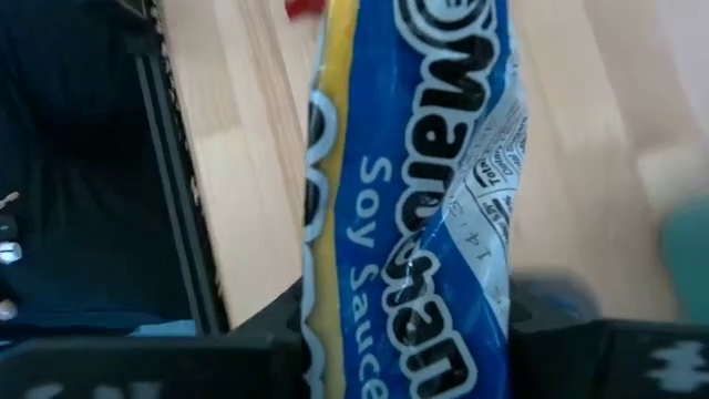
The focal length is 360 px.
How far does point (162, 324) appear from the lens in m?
0.52

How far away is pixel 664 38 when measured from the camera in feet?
0.87

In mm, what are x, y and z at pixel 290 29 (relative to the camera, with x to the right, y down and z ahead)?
(-53, -142, 301)

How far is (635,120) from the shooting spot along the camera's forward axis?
0.26 m

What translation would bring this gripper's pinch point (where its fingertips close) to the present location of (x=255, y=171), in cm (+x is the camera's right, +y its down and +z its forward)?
(-9.2, -4.1, 19.0)

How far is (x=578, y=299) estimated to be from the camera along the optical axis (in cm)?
26.2

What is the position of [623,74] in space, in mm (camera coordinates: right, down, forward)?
(201, -93, 267)

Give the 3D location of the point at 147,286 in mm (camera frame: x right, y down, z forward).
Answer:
(-282, 120, 491)

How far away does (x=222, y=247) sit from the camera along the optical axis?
0.30 metres

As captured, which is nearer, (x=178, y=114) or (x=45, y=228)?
(x=178, y=114)

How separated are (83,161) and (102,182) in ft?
0.13

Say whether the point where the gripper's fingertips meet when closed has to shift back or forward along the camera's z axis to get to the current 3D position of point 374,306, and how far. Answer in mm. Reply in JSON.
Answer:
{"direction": "back", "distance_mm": 51}

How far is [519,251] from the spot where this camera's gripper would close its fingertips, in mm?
197

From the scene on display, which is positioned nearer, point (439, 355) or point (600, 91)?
point (439, 355)

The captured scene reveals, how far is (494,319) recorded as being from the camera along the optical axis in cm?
6.2

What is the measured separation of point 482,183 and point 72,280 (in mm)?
588

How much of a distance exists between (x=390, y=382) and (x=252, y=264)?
0.25 metres

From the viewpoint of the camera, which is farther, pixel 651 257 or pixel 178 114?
pixel 178 114

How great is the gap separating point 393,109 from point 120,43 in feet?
1.07

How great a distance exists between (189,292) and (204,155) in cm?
11.4

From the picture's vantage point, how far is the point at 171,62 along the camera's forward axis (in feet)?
1.03

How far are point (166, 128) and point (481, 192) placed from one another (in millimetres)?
310

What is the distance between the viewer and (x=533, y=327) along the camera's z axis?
57 mm

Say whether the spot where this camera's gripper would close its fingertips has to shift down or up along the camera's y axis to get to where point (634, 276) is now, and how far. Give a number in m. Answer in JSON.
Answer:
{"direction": "down", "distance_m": 0.038}

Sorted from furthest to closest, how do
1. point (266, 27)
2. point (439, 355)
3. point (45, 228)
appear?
point (45, 228) → point (266, 27) → point (439, 355)

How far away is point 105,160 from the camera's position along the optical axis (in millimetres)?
488

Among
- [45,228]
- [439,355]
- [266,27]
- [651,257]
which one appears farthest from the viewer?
[45,228]
